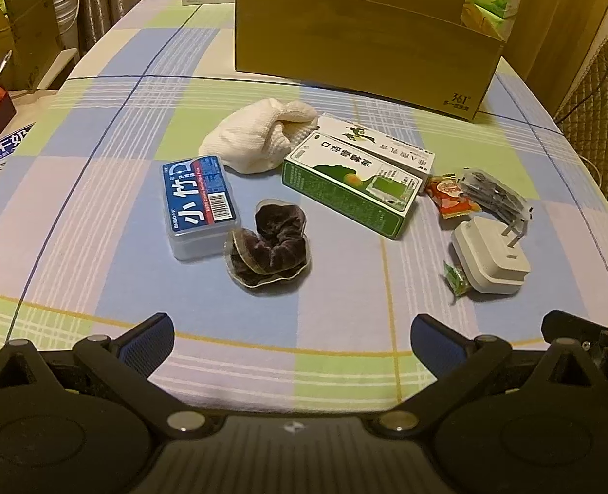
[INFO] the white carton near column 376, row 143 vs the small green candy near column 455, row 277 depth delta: 6.8 cm
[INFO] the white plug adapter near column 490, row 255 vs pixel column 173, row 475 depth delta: 20.8 cm
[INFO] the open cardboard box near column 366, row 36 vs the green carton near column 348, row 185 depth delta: 7.8 cm
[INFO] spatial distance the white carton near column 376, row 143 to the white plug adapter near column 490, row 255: 15.4 cm
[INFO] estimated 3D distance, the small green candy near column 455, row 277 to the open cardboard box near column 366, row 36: 29.2 cm
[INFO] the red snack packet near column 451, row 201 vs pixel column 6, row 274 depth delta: 8.5 cm
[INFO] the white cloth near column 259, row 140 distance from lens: 29.9 cm
